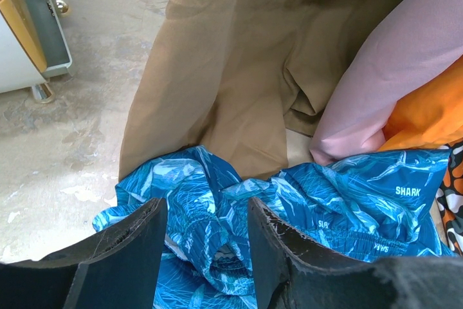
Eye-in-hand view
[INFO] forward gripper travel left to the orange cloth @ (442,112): 12.4 centimetres
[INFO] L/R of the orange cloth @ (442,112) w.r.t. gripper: Right
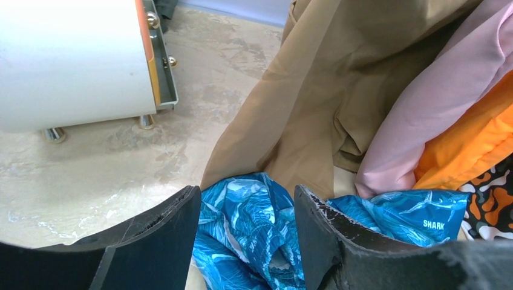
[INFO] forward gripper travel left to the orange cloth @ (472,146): 12.1 centimetres
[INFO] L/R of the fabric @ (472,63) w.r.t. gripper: Right
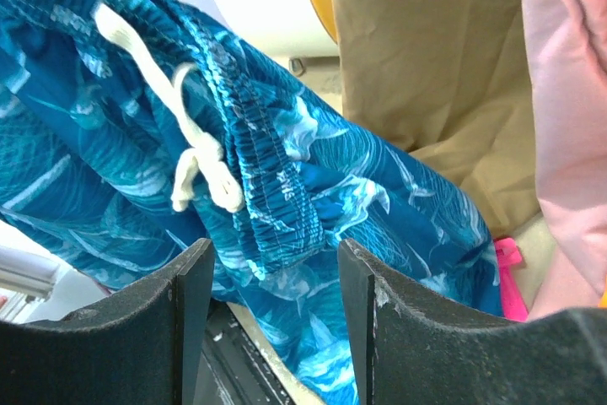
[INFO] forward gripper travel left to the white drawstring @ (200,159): 5.5 centimetres
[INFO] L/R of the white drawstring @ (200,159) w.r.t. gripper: Left
